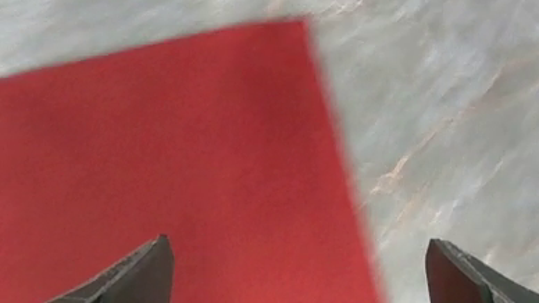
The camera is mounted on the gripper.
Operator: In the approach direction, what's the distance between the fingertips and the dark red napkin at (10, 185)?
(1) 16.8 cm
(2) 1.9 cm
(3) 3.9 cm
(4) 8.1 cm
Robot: 4
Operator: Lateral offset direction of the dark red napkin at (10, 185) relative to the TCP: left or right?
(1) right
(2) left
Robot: 2
